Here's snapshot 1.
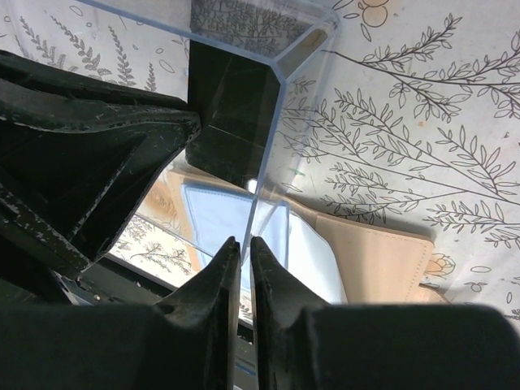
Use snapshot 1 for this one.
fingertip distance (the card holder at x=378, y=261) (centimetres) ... 9
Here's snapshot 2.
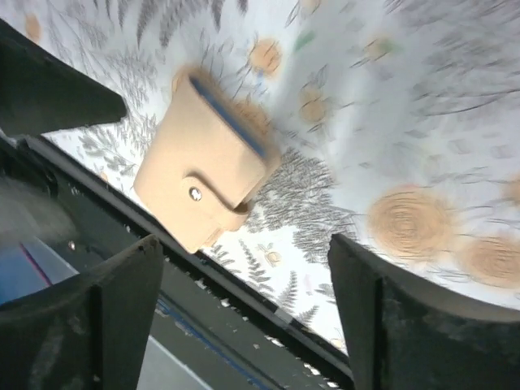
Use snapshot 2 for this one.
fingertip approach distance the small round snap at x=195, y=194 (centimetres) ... 7
